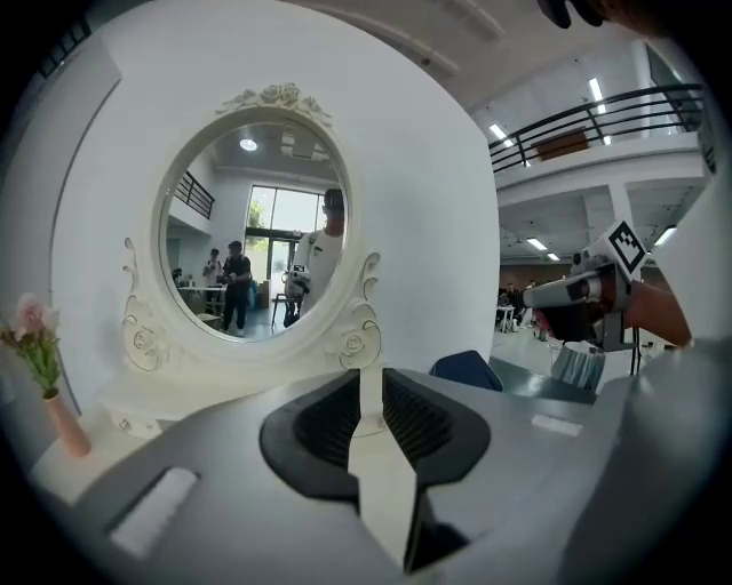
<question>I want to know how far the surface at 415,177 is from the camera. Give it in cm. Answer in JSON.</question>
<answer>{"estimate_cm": 31.9}</answer>
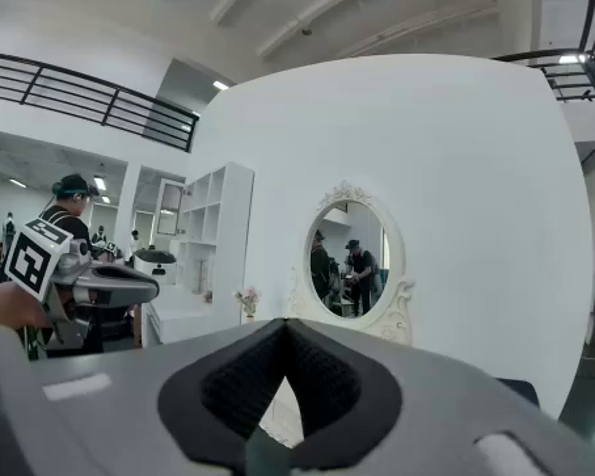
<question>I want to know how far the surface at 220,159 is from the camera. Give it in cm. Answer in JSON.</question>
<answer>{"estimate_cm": 110.2}</answer>
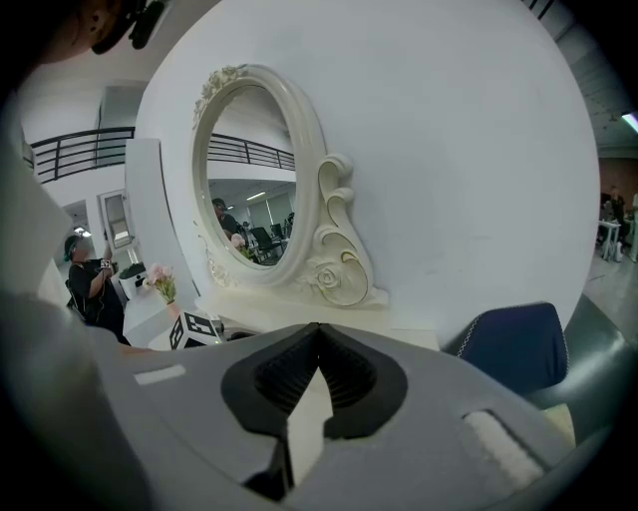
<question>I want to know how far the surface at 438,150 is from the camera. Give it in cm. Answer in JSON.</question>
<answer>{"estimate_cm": 14.5}</answer>
